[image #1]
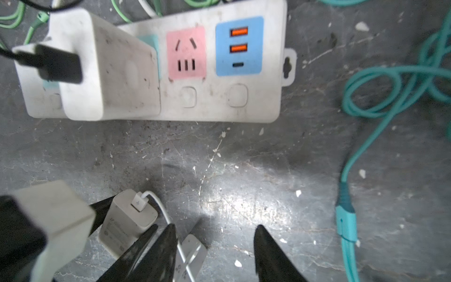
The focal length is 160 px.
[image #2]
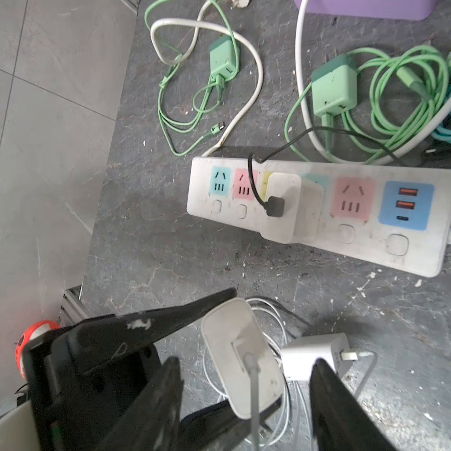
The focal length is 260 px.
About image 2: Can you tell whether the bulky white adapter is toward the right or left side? right
